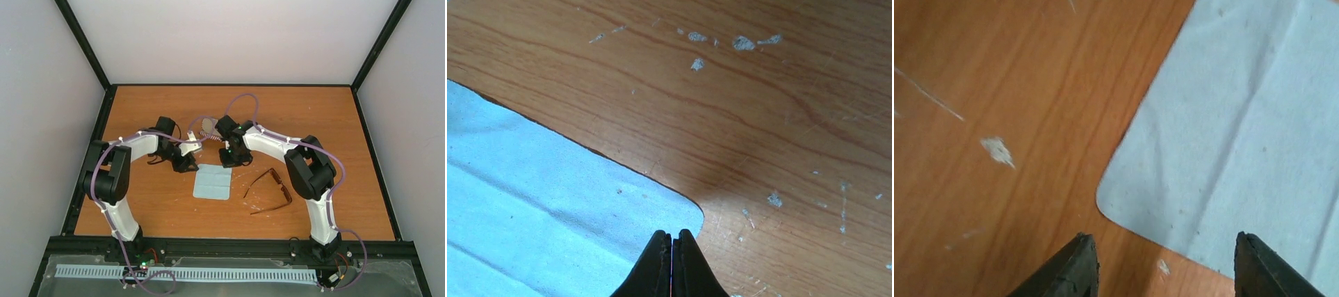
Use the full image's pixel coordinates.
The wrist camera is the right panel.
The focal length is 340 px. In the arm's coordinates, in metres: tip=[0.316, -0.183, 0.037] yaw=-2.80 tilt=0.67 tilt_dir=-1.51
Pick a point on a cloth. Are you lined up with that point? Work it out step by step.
Cloth: pixel (1292, 125)
Where the gripper would land, going straight down: (1150, 245)
Offset right in the image ≈ 0.061 m
Offset up in the image ≈ 0.046 m
Image right, in the arm's axes = (cos(yaw), sin(yaw)) = (cos(-2.80), sin(-2.80)) = (-0.942, -0.335)
Image up, in the arm's axes = (-sin(yaw), cos(yaw)) = (0.335, -0.942)
Move = offset right * image right + offset up * image up = 0.061 * (-0.942, -0.335) + 0.046 * (0.335, -0.942) = (-0.042, -0.064) m
Goal = tip + move = (0.316, -0.183) + (-0.042, -0.064) = (0.274, -0.247) m
Length of the move = sqrt((-0.042)^2 + (-0.064)^2) = 0.077 m
Lined up (within 0.02 m)? 0.077 >= 0.02, so no
